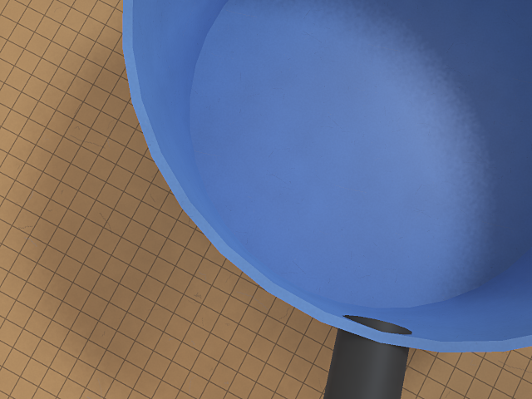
1. Camera distance of pixel (452, 2)? No need to be exact.
300 millimetres
2. What is the distance between the camera and pixel (148, 27)? No need to be exact.
205 millimetres
3. How far from the camera would you say pixel (429, 285) is? No need to be exact.
284 millimetres
4. For this image, determine the depth of pixel (332, 76). No need to be exact.
296 millimetres
